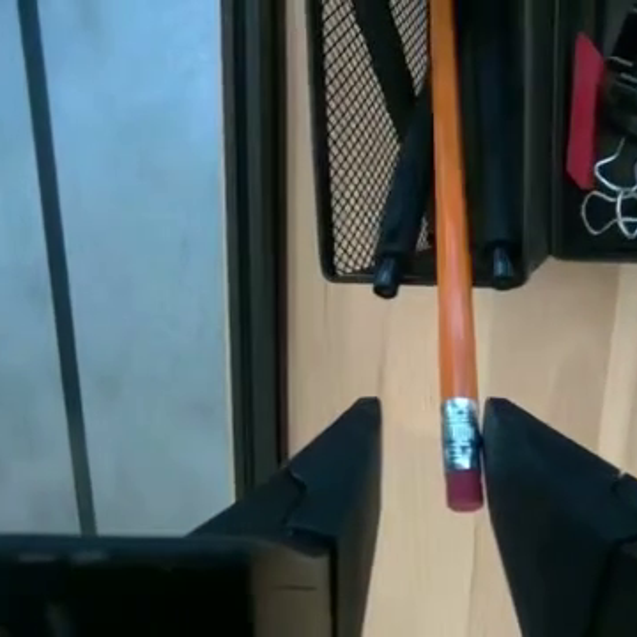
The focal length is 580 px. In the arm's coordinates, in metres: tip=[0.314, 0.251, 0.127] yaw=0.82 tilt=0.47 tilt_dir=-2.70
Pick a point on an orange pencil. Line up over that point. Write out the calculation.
Orange pencil: at (450, 211)
Going straight down, the gripper lands at: (439, 420)
Offset right in the image ~ -0.004 m
Offset up in the image ~ 0.040 m
Image right, in the arm's axes = (cos(yaw), sin(yaw)) = (cos(0.82), sin(0.82)) = (0.682, 0.731)
Image up, in the arm's axes = (-sin(yaw), cos(yaw)) = (-0.731, 0.682)
Move = offset right * image right + offset up * image up = -0.004 * (0.682, 0.731) + 0.040 * (-0.731, 0.682) = (-0.032, 0.024) m
Target = tip + move = (0.314, 0.251) + (-0.032, 0.024) = (0.282, 0.275) m
Distance to move = sqrt((-0.032)**2 + 0.024**2) = 0.040 m
Already lined up (within 0.02 m)? 0.040 >= 0.02, so no
